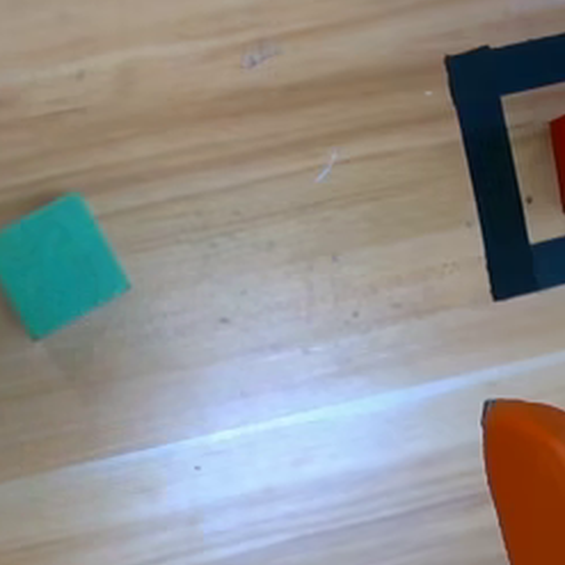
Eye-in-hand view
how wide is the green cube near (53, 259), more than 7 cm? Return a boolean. False
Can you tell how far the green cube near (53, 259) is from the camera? 31.9 cm
